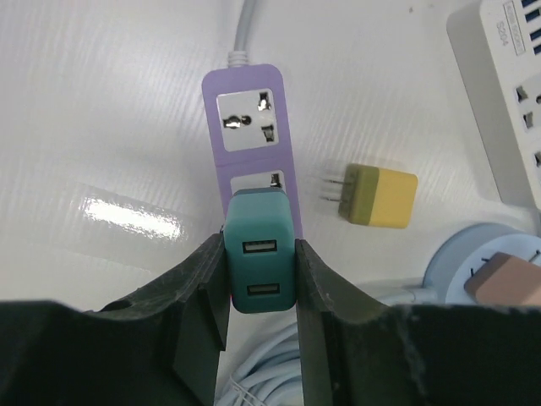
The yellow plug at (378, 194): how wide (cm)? About 4.9 centimeters.
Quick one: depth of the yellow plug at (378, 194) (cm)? It's roughly 22.4 centimeters from the lens.
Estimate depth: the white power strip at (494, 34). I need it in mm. Roughly 210 millimeters from the viewpoint.
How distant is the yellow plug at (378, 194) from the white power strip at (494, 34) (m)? Estimated: 0.126 meters.
